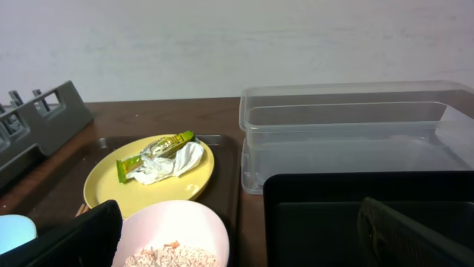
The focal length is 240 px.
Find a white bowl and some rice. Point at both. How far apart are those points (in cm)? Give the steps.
White bowl: at (180, 221), depth ≈ 26.6 cm
Rice: at (173, 256), depth ≈ 24.8 cm
Gap in the image plane ≈ 3.0 cm
Depth gap = 26.6 - 24.8 = 1.8 cm
Total distance = sqrt(gap in the image plane^2 + depth gap^2) = sqrt(3.0^2 + 1.8^2) = 3.5 cm
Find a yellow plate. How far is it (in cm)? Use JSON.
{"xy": [134, 195], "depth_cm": 33.6}
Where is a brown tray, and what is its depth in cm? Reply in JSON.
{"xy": [53, 203], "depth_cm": 33.6}
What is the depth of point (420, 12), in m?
0.498
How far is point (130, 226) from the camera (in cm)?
24.9
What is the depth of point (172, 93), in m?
0.629
